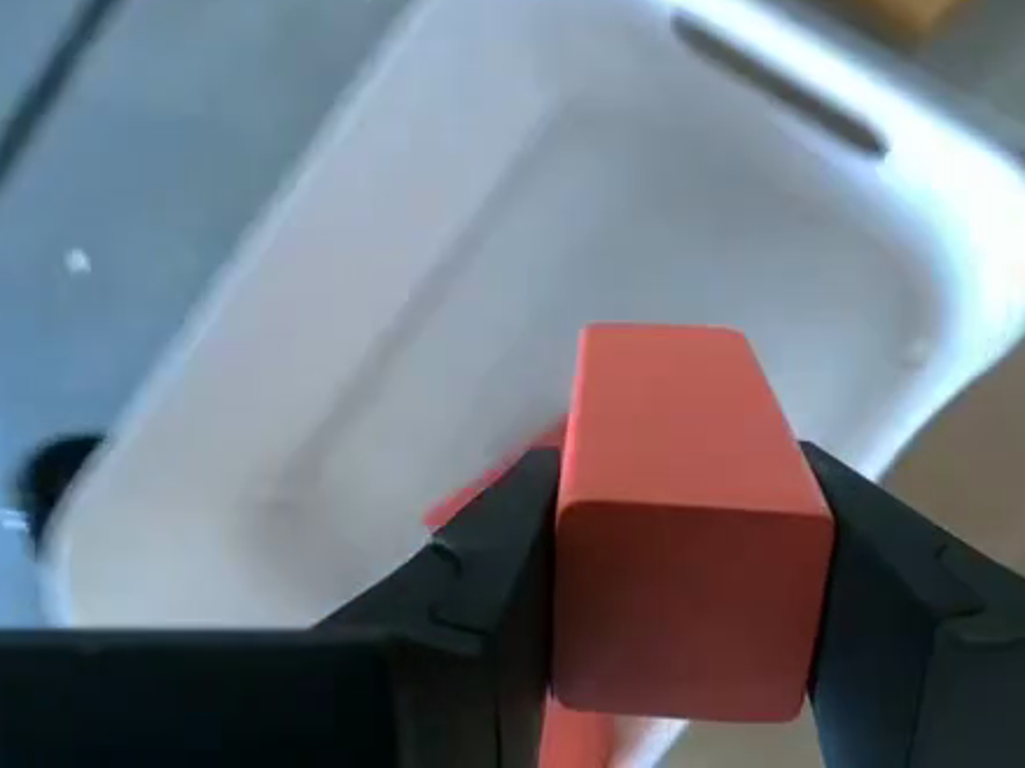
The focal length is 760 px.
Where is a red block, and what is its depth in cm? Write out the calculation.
Position in the image: (680, 510)
Edge pixels: (559, 516), (832, 531)
Span in the image = √((832 − 559)² + (531 − 516)²) = 273 px
Actual span ≈ 2.9 cm
Distance = focal length × actual span / span in the image = 760 × 2.9 / 273 = 8.1 cm
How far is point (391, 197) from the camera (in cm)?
19.2
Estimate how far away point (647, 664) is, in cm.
8.3
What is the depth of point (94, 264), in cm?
28.0
